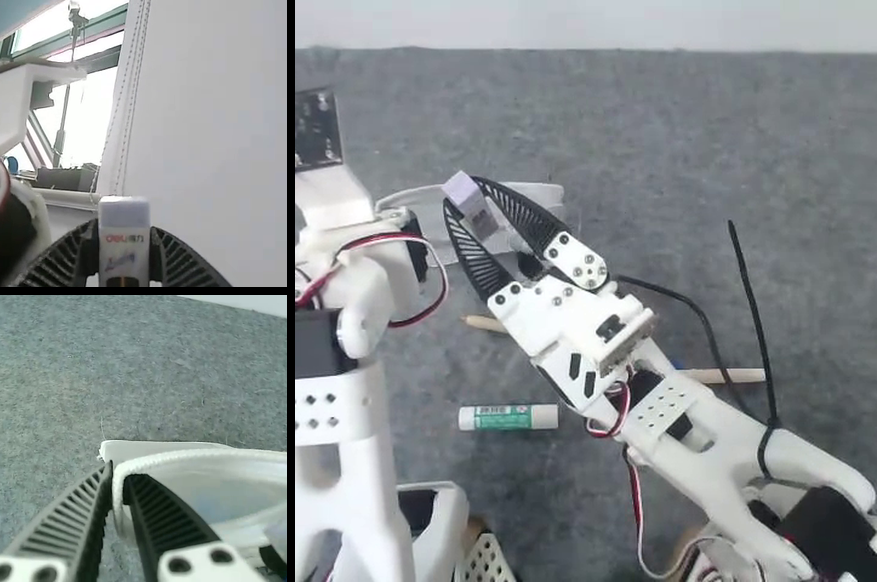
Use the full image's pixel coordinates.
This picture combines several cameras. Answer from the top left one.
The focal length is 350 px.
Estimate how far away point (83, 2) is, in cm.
125.6
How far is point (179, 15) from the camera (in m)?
0.65
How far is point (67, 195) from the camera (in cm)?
73.2
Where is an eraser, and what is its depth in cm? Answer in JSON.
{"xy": [124, 278], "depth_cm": 12.5}
